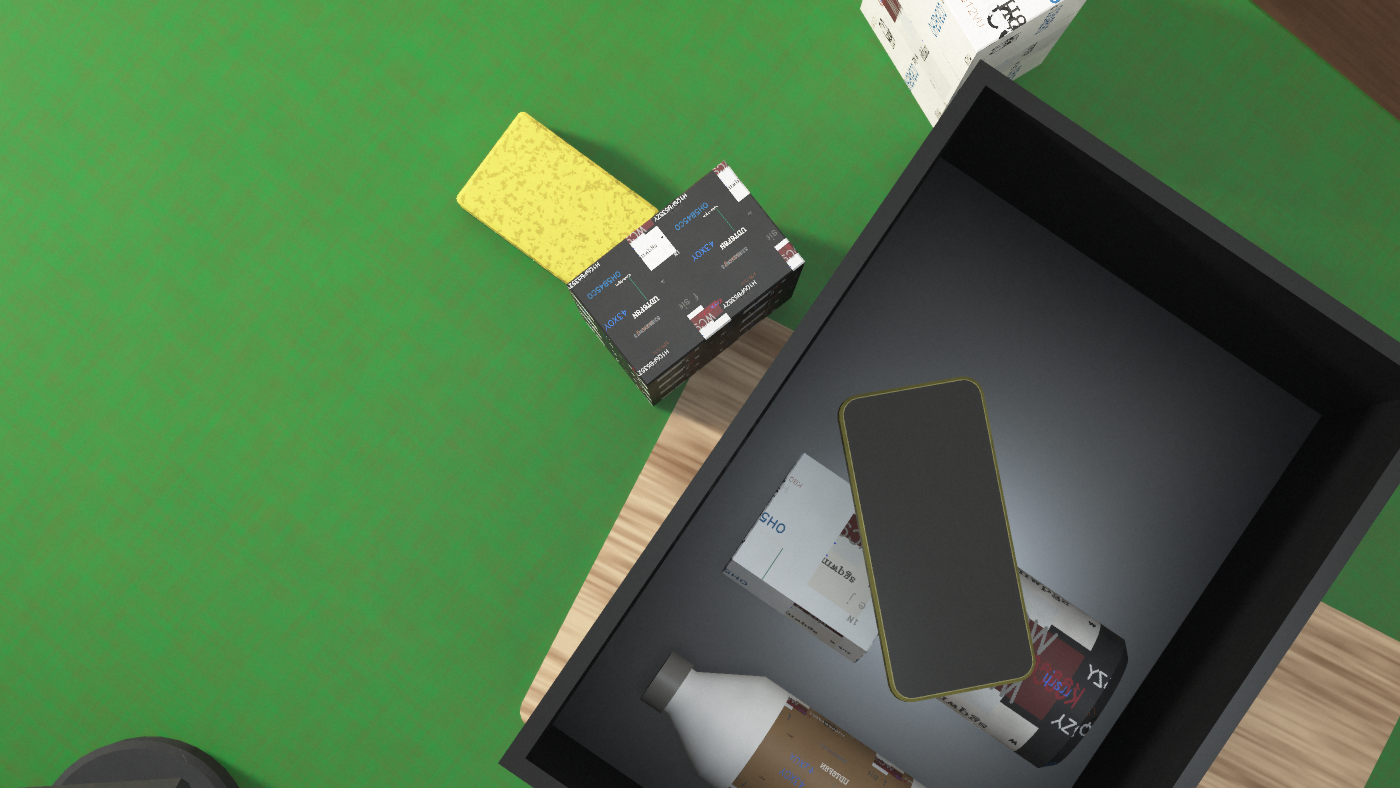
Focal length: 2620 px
Can you tell how far the point at <957, 104> is from the camera (feet)?
3.8
Tell me the distance from the viewpoint to the sponge located at <551, 200>. (in feet)
4.5
What's the distance to the point at <1006, 499> from the camera position (feet)?
4.5
